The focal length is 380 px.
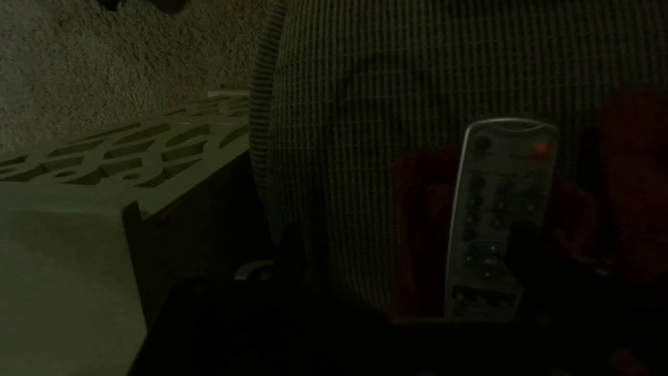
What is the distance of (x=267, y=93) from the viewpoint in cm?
29.7

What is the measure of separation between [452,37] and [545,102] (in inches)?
2.63

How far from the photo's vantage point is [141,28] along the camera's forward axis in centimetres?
90.6

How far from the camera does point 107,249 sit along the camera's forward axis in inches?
8.46

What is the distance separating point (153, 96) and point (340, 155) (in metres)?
0.874

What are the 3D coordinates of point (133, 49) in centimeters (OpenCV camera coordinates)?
(-49.3, -33.9, 92.8)

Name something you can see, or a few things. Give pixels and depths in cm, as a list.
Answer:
- remote control (485, 209): 21.3 cm
- couch (470, 62): 23.2 cm
- red cloth (420, 219): 22.7 cm

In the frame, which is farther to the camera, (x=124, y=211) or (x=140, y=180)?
(x=140, y=180)

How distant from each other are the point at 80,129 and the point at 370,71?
3.471 ft

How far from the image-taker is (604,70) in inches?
8.44

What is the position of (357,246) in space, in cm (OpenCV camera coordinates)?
(1.5, 4.0, 27.1)

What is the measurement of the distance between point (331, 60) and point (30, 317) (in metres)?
0.254

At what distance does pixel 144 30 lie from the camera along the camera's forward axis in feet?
2.977

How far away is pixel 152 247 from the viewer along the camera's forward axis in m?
0.229

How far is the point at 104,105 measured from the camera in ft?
3.255

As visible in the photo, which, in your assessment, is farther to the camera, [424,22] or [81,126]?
[81,126]

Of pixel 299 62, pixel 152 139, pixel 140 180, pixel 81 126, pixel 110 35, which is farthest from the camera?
pixel 81 126

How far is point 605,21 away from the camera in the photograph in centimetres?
21.8
